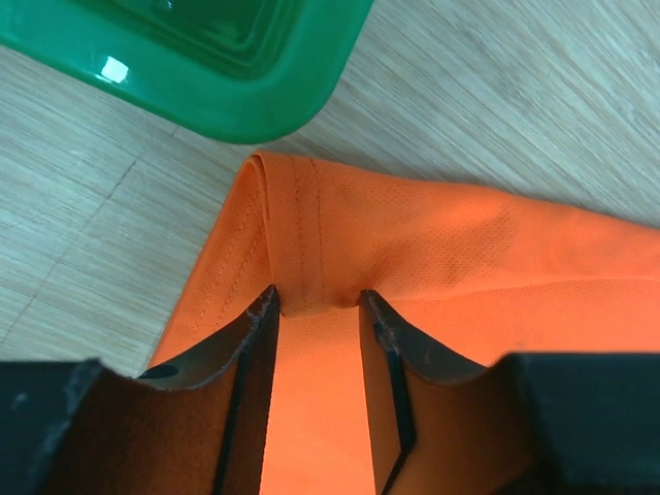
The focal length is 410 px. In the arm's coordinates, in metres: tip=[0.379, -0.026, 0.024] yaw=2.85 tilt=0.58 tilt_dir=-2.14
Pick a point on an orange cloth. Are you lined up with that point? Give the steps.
Orange cloth: at (498, 272)
Where the gripper would land: (320, 295)
Gap right in the picture ≈ 0.070 m
Gap up in the picture ≈ 0.006 m
Picture right, in the arm's axes = (cos(yaw), sin(yaw)) = (cos(2.85), sin(2.85)) = (-0.958, 0.287)
Picture up, in the arm's axes = (-sin(yaw), cos(yaw)) = (-0.287, -0.958)
Move = gap right × picture right + gap up × picture up = 0.070 × (-0.958, 0.287) + 0.006 × (-0.287, -0.958) = (-0.069, 0.014) m
Goal = tip + move = (0.379, -0.026) + (-0.069, 0.014) = (0.310, -0.012) m
Distance to move = √((-0.069)² + 0.014²) = 0.070 m
Lined up (within 0.02 m)? 0.070 ≥ 0.02, so no
